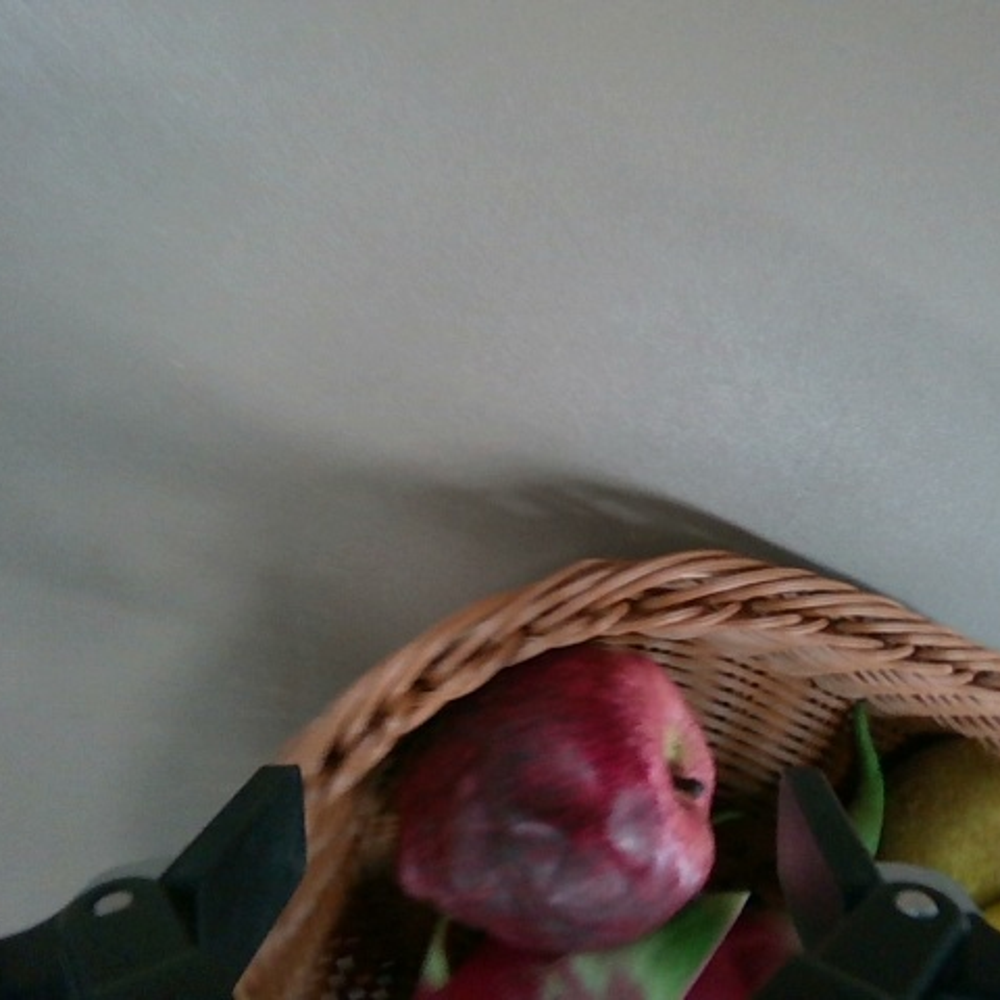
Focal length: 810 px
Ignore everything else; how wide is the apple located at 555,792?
approximately 79 mm
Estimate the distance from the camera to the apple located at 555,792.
approximately 181 mm
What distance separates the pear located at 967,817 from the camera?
approximately 256 mm
